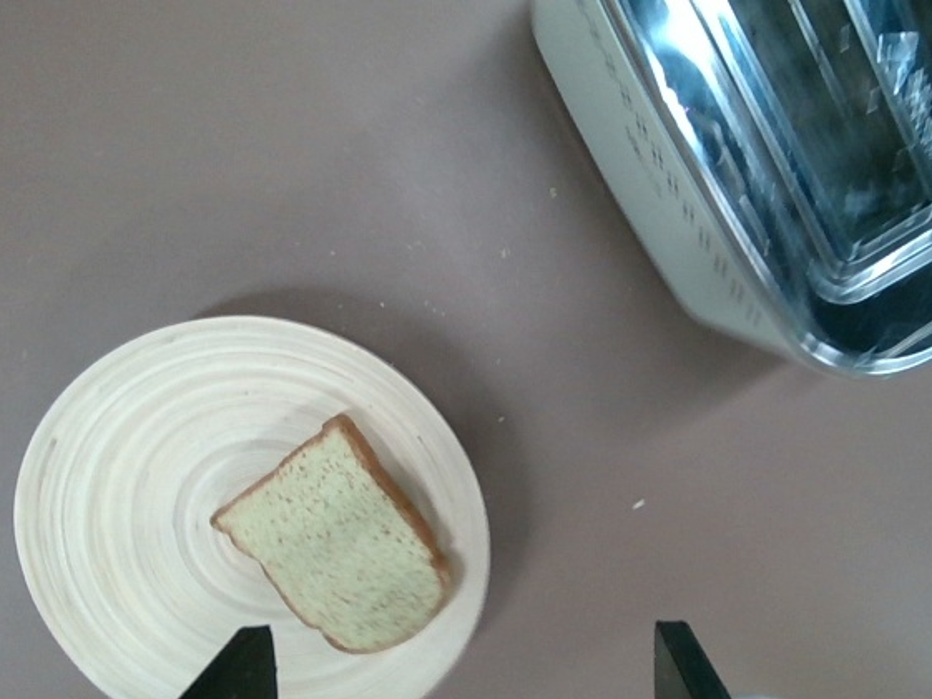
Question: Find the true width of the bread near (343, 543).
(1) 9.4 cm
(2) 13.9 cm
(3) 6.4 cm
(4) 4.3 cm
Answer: 2

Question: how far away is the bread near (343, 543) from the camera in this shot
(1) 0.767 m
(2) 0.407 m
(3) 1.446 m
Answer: 2

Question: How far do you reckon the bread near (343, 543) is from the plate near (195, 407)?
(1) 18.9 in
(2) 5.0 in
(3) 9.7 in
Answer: 2

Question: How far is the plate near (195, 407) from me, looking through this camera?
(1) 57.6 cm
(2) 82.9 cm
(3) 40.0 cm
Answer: 3

